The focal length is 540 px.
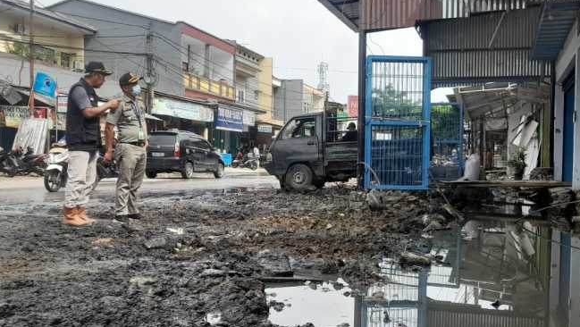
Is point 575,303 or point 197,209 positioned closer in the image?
point 575,303

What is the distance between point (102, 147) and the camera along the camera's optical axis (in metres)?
6.47

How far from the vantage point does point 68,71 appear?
24393 millimetres

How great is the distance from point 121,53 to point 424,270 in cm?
2682

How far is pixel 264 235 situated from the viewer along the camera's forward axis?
5.24m

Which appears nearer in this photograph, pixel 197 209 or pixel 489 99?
pixel 197 209

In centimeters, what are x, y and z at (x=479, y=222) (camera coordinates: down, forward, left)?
(84, 737, -267)

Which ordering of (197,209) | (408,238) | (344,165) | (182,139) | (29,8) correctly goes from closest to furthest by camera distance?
(408,238) < (197,209) < (344,165) < (182,139) < (29,8)

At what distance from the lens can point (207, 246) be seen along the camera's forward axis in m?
4.54

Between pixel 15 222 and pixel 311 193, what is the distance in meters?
6.43

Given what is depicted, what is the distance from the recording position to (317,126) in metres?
11.6

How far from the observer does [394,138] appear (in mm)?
8892

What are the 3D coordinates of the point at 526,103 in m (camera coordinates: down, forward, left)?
(-1.99, 17.34, -7.84)

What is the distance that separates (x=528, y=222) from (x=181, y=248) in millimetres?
5370

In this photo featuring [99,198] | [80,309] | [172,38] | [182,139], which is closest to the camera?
[80,309]

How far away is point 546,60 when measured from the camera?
12416 millimetres

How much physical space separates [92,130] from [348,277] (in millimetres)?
3371

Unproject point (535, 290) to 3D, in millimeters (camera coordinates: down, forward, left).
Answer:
(860, 3511, -1660)

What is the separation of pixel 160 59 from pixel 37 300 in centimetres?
2878

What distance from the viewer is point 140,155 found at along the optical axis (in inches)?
247

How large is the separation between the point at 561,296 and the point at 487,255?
1417 millimetres

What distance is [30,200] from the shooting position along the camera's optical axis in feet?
28.1

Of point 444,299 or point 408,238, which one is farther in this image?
point 408,238
